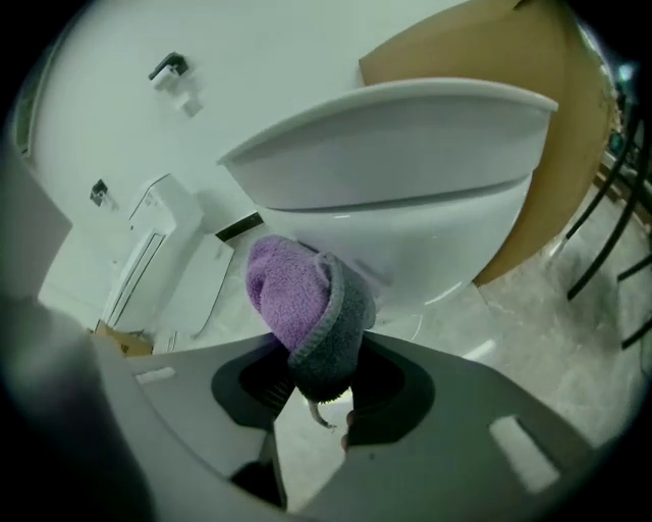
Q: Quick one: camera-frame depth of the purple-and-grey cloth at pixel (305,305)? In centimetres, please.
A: Its depth is about 6.8 cm.
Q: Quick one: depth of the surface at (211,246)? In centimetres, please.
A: Its depth is about 80.8 cm.
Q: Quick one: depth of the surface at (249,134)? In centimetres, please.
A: Its depth is about 62.5 cm.
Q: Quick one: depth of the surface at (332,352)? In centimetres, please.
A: Its depth is about 6.4 cm.
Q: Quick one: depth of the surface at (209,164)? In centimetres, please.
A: Its depth is about 69.1 cm.
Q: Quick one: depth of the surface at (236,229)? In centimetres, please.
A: Its depth is about 105.2 cm.
